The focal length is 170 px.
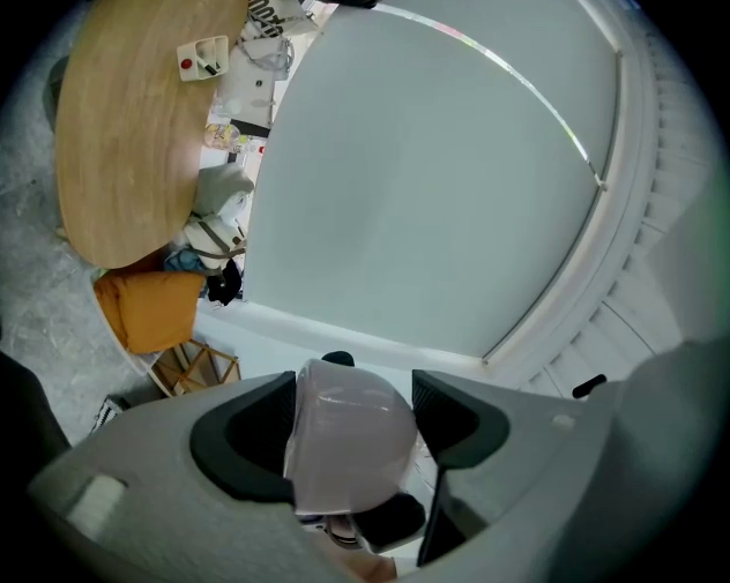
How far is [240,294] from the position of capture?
918 mm

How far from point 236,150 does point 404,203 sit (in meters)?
0.76

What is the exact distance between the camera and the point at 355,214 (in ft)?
2.39

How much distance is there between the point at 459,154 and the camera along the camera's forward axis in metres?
0.60

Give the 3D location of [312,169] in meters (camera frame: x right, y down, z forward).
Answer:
(-0.220, -0.518, 0.627)

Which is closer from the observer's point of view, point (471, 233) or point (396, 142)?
point (396, 142)

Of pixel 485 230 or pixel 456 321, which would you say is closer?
pixel 485 230

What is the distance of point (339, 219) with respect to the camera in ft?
2.42

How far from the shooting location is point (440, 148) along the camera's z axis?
0.59 metres

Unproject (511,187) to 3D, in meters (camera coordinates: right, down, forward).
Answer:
(0.744, -0.520, 0.653)

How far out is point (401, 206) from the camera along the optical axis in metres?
0.72

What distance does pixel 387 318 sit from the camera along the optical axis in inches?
39.64

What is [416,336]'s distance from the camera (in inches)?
42.89

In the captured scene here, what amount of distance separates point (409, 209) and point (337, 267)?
1.422 feet

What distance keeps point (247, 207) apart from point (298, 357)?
0.82 metres

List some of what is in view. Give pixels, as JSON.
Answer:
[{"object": "container", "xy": [347, 440]}]

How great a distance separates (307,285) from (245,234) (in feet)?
1.36

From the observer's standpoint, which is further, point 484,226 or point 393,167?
point 484,226
